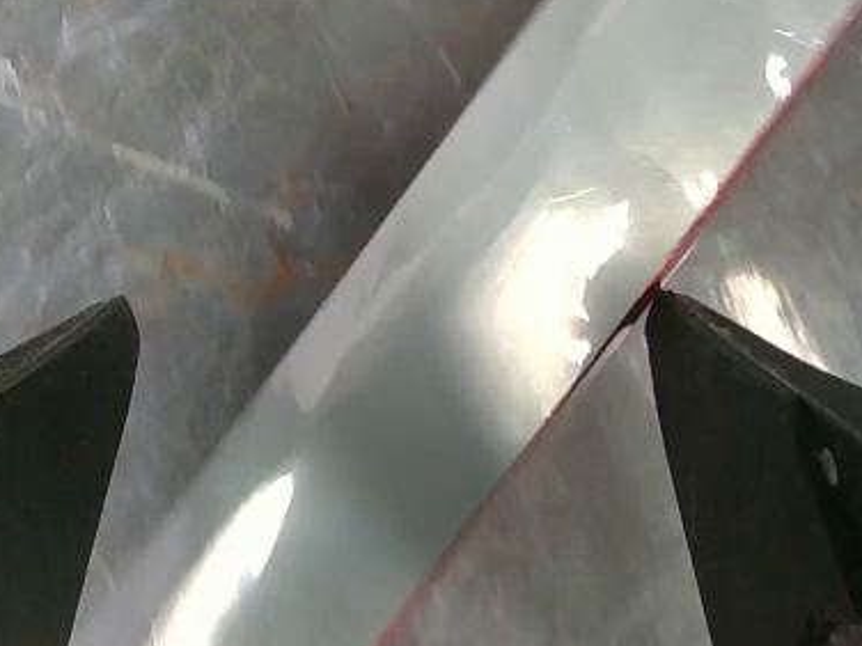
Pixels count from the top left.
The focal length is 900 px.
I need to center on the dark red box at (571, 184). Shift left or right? Right.
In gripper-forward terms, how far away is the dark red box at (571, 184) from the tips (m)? Around 0.007 meters to go.
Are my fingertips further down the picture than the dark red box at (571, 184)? Yes.
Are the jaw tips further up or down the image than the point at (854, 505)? The jaw tips are further up in the image.
